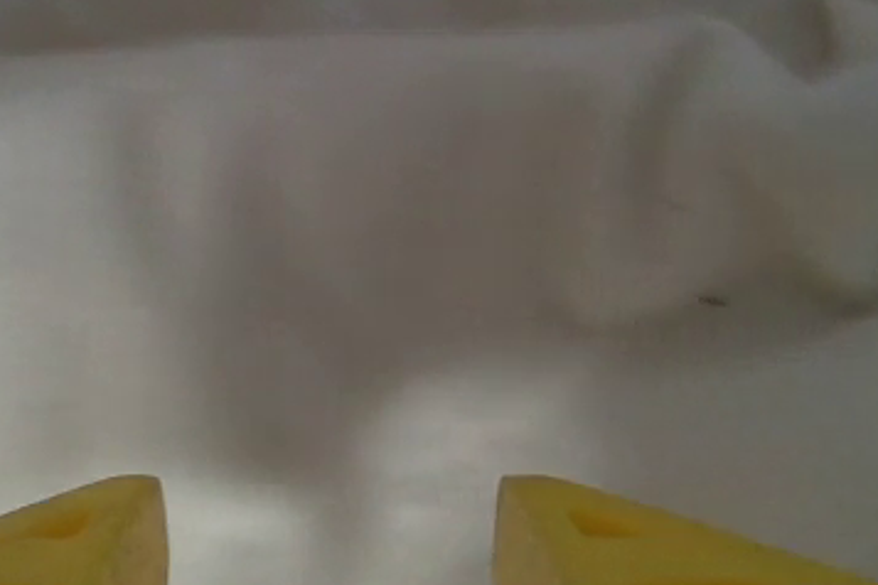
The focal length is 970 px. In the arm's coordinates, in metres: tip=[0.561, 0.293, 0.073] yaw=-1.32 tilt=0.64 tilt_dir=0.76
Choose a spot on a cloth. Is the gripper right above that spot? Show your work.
Cloth: pixel (699, 266)
Going straight down, the gripper lands at: (423, 453)
Gap right in the picture ≈ 0.035 m
Gap up in the picture ≈ 0.024 m
Picture right, in the arm's axes = (cos(yaw), sin(yaw)) = (cos(-1.32), sin(-1.32)) = (0.248, -0.969)
Picture up, in the arm's axes = (-sin(yaw), cos(yaw)) = (0.969, 0.248)
Move = gap right × picture right + gap up × picture up = 0.035 × (0.248, -0.969) + 0.024 × (0.969, 0.248) = (0.032, -0.028) m
Target = tip + move = (0.561, 0.293) + (0.032, -0.028) = (0.593, 0.265) m
Length of the move = √(0.032² + (-0.028)²) = 0.043 m
Lined up (within 0.02 m)? 0.043 ≥ 0.02, so no
